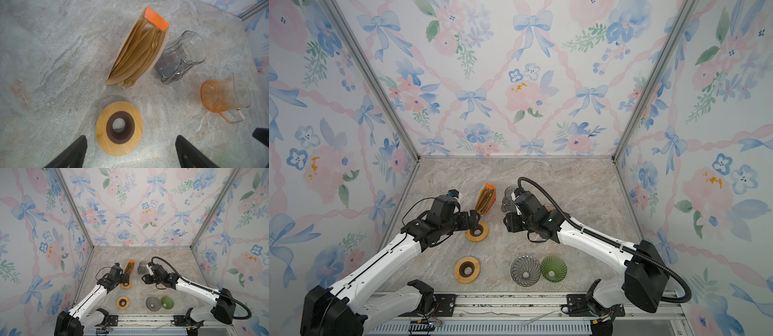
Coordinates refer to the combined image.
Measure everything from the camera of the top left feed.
Q1. 3 centimetres of clearance, enough for the upright box at (157, 18)?
A1. no

Q2. Looking at this photo, what's the depth of the upright box at (157, 18) (cm)? A rough figure will do.
A2. 17

